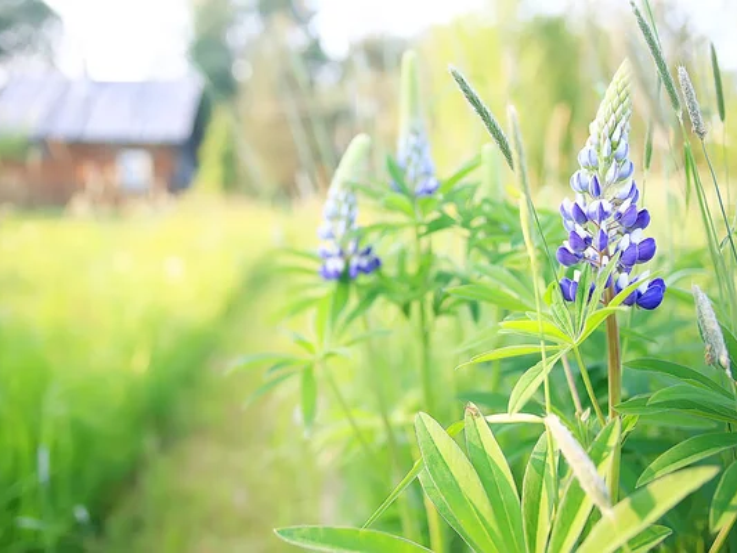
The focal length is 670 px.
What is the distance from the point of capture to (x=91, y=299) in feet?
11.7

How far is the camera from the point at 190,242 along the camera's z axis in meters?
5.93

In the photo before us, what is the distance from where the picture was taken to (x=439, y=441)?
706 millimetres

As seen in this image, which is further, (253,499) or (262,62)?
(262,62)

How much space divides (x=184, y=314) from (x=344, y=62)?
2.02 metres

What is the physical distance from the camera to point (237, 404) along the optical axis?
3.25 m

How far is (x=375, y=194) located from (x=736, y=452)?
71 cm

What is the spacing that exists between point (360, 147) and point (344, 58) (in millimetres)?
1128

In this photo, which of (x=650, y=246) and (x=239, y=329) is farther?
(x=239, y=329)

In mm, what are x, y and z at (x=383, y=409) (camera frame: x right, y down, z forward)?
(27, 242, 1214)

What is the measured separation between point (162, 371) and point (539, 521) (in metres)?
2.63

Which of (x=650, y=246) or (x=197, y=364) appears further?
(x=197, y=364)

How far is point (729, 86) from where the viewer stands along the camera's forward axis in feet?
5.64

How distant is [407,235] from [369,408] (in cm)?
54

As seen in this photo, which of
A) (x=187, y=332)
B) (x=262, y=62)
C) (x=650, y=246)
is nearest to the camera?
(x=650, y=246)

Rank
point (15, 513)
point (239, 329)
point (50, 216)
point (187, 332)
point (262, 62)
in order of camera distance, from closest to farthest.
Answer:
point (15, 513)
point (187, 332)
point (239, 329)
point (50, 216)
point (262, 62)

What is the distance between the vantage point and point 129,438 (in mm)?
2458

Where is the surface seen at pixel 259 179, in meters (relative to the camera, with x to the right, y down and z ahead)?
(-0.31, -0.28, 1.89)

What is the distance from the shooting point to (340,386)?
2.44 m

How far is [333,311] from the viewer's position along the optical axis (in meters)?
1.25

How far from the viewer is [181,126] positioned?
20318 millimetres

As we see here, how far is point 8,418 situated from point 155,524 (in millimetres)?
551

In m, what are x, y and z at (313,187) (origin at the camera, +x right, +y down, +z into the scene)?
(-0.17, -0.27, 1.99)
